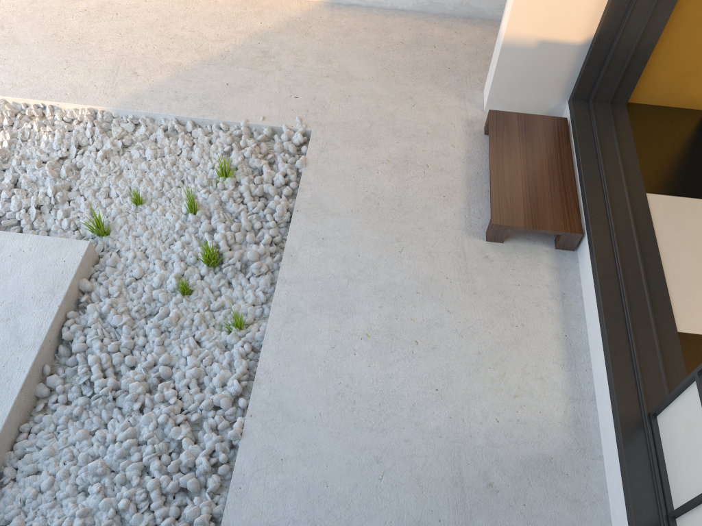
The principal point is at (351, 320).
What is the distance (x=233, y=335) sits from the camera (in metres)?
2.12

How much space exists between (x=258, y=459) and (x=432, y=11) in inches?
105

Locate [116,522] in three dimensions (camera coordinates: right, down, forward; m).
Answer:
(-0.68, 0.59, 1.75)

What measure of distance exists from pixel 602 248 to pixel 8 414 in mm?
2083

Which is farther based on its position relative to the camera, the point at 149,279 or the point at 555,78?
the point at 555,78

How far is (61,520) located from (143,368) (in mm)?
526

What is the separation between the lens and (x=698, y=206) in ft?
7.80

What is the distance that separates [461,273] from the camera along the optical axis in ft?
7.58

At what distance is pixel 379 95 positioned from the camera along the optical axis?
2899 millimetres

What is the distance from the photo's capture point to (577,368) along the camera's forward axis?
2092 millimetres

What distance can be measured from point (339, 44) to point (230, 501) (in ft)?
7.85

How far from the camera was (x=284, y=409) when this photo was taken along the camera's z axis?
1962mm

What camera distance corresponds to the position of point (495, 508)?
1.81 m

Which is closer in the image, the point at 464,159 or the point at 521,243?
the point at 521,243

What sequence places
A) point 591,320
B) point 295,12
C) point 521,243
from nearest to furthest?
point 591,320 < point 521,243 < point 295,12

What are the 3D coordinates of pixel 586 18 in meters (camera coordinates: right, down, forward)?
(0.95, -1.22, 2.45)

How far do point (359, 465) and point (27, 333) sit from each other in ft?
3.88

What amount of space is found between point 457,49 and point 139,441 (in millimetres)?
2494

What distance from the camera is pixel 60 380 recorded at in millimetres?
2017

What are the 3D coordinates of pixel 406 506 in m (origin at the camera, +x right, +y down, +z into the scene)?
(0.17, 0.56, 1.80)

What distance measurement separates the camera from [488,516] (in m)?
1.80

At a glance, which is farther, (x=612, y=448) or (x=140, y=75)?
(x=140, y=75)

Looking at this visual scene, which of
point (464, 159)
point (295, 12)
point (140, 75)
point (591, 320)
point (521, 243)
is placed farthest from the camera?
point (295, 12)
